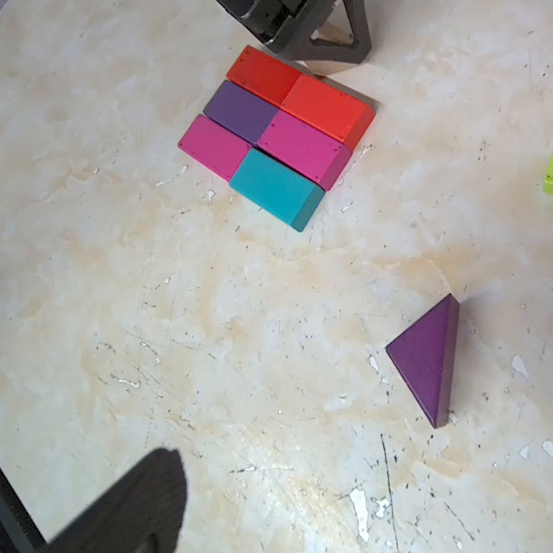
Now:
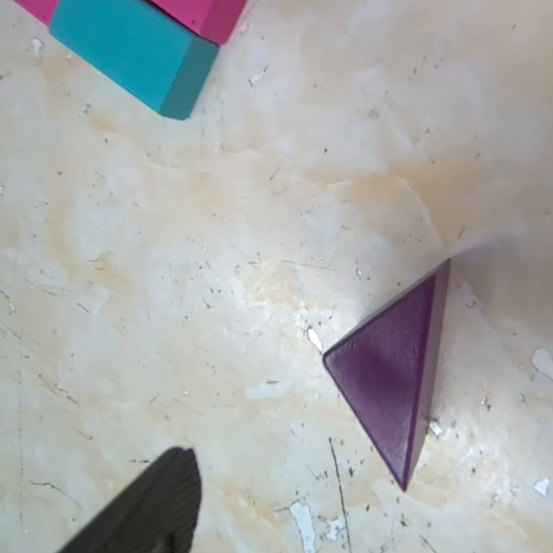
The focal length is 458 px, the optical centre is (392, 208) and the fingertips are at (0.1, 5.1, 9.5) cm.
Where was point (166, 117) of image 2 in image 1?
[292, 229]
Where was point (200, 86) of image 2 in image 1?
[312, 213]
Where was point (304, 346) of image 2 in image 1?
[366, 369]
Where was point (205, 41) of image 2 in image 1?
[320, 187]
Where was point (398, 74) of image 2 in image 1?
[427, 204]
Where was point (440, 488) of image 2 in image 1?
[457, 462]
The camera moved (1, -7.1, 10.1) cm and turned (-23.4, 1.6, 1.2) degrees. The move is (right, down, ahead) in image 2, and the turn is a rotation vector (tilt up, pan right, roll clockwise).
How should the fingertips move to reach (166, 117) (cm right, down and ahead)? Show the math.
Match in image 1: (292, 229)
Lens distortion: small
With the camera's turn undone = (292, 229) rotated by (23.4, -1.6, -1.2) degrees = (270, 36)
Parallax in x = 270 - 166 = 104 px
Pixels from centre = 270 - 392 = -122 px
Depth = (focal length * move right - pixels from centre * move ahead) / parallax = (458 * 1 - (-122) * 10.1) / 104 = (458 - (-1232.2)) / 104 = 1690.2 / 104 = 16.3 cm
Right of the camera ≈ -8.0 cm
Down from the camera ≈ -3.0 cm
Offset = (right, down, depth) - fingertips = (-8.0, -3.0, 16.3) - (0.1, 5.1, 9.5) = (-8.1, -8.1, 6.8) cm
Between the fingers? no
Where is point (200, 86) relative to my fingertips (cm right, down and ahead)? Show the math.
Match in image 1: (312, 213)
Lens distortion: small
With the camera's turn undone = (312, 213) rotated by (23.4, -1.6, -1.2) degrees = (289, 17)
Parallax in x = 289 - 200 = 89 px
Pixels from centre = 289 - 392 = -103 px
Depth = (focal length * move right - pixels from centre * move ahead) / parallax = (458 * 1 - (-103) * 10.1) / 89 = (458 - (-1040.3)) / 89 = 1498.3 / 89 = 16.8 cm
Right of the camera ≈ -7.1 cm
Down from the camera ≈ -4.2 cm
Offset = (right, down, depth) - fingertips = (-7.1, -4.2, 16.8) - (0.1, 5.1, 9.5) = (-7.2, -9.3, 7.3) cm
Between the fingers? no
